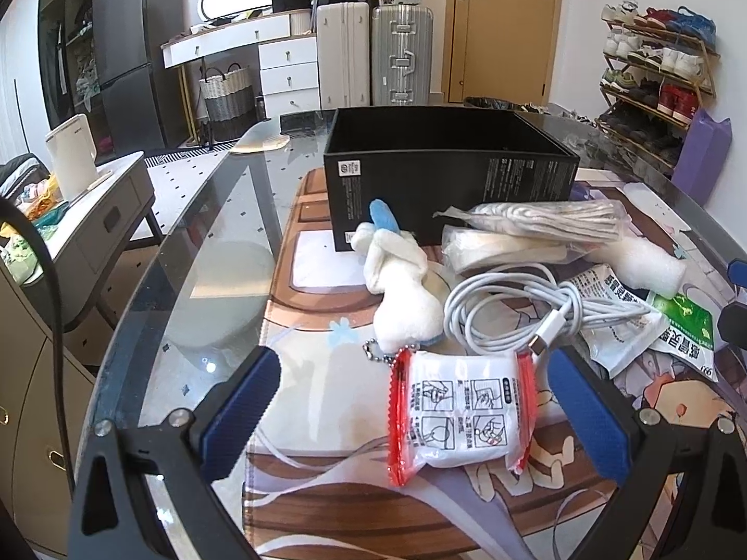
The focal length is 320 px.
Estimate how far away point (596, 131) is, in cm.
56.3
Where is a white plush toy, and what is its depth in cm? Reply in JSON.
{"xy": [404, 292], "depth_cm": 17.0}
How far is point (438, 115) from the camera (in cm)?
28.2
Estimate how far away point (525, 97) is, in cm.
233.5
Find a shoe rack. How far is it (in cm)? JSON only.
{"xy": [656, 81], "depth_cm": 114.1}
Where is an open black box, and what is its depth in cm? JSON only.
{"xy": [443, 170], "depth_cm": 19.6}
